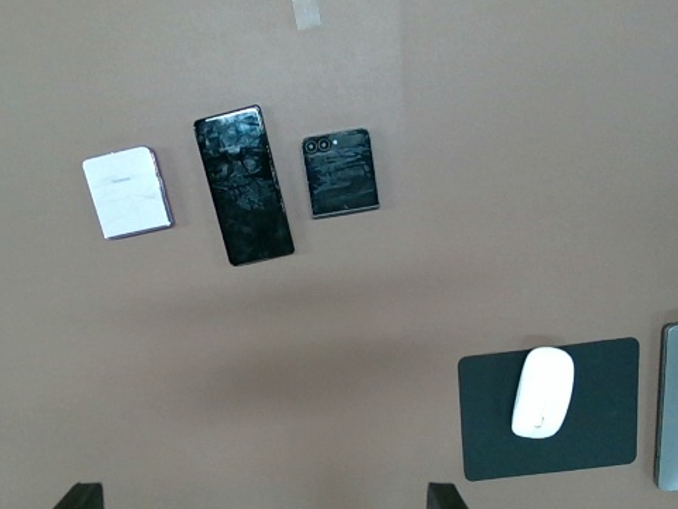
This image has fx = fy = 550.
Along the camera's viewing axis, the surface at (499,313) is 24.6 inches out.
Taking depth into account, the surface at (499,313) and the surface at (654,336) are 7.1 inches apart.
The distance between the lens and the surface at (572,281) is 24.5 inches.
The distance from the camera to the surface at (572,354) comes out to 25.1 inches.
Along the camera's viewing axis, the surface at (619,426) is 26.0 inches out.
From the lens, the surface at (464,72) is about 22.6 inches away.
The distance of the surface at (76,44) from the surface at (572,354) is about 24.9 inches.
